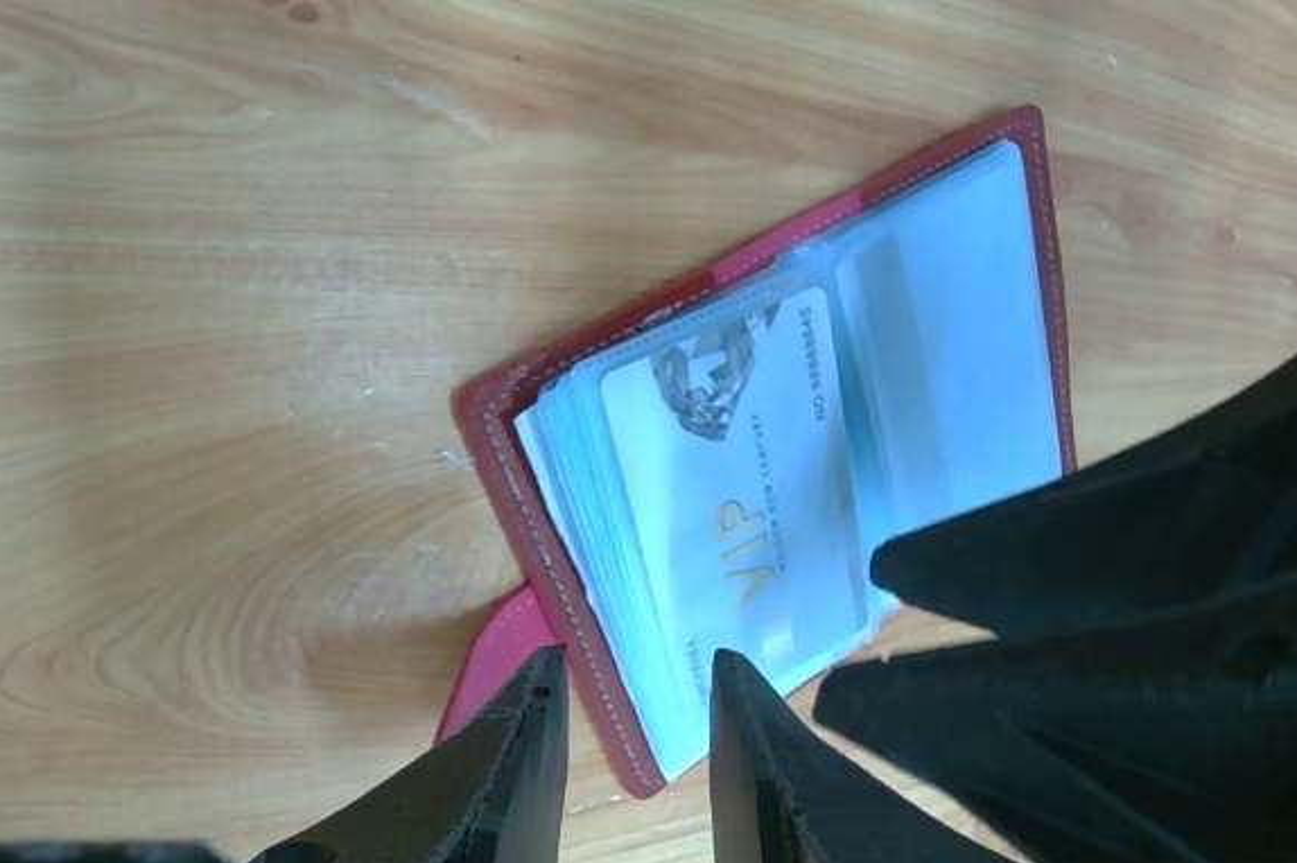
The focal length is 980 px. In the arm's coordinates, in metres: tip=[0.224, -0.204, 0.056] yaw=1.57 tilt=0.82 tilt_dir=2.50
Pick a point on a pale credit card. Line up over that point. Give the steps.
Pale credit card: pixel (724, 407)
Where the gripper would land: (495, 581)
Error right in the image: about 0.044 m
Error up in the image: about 0.032 m
Image right, in the arm's axes = (cos(yaw), sin(yaw)) = (cos(1.57), sin(1.57)) = (0.001, 1.000)
Image up, in the arm's axes = (-sin(yaw), cos(yaw)) = (-1.000, 0.001)
Move = error right * image right + error up * image up = 0.044 * (0.001, 1.000) + 0.032 * (-1.000, 0.001) = (-0.032, 0.044) m
Goal = tip + move = (0.224, -0.204) + (-0.032, 0.044) = (0.192, -0.160) m
Distance to move = sqrt((-0.032)^2 + 0.044^2) = 0.054 m
Lined up already (within 0.02 m)? 0.054 >= 0.02, so no
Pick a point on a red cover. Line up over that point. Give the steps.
Red cover: pixel (505, 389)
Where the gripper would land: (495, 581)
Error right in the image: about 0.001 m
Error up in the image: about 0.037 m
Image right, in the arm's axes = (cos(yaw), sin(yaw)) = (cos(1.57), sin(1.57)) = (0.001, 1.000)
Image up, in the arm's axes = (-sin(yaw), cos(yaw)) = (-1.000, 0.001)
Move = error right * image right + error up * image up = 0.001 * (0.001, 1.000) + 0.037 * (-1.000, 0.001) = (-0.037, 0.001) m
Goal = tip + move = (0.224, -0.204) + (-0.037, 0.001) = (0.187, -0.203) m
Distance to move = sqrt((-0.037)^2 + 0.001^2) = 0.037 m
Lined up already (within 0.02 m)? 0.037 >= 0.02, so no
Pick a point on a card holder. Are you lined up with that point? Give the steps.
Card holder: pixel (925, 276)
Where the gripper would land: (495, 581)
Error right in the image: about 0.100 m
Error up in the image: about 0.059 m
Image right, in the arm's axes = (cos(yaw), sin(yaw)) = (cos(1.57), sin(1.57)) = (0.001, 1.000)
Image up, in the arm's axes = (-sin(yaw), cos(yaw)) = (-1.000, 0.001)
Move = error right * image right + error up * image up = 0.100 * (0.001, 1.000) + 0.059 * (-1.000, 0.001) = (-0.059, 0.100) m
Goal = tip + move = (0.224, -0.204) + (-0.059, 0.100) = (0.165, -0.104) m
Distance to move = sqrt((-0.059)^2 + 0.100^2) = 0.116 m
Lined up (within 0.02 m)? 0.116 >= 0.02, so no
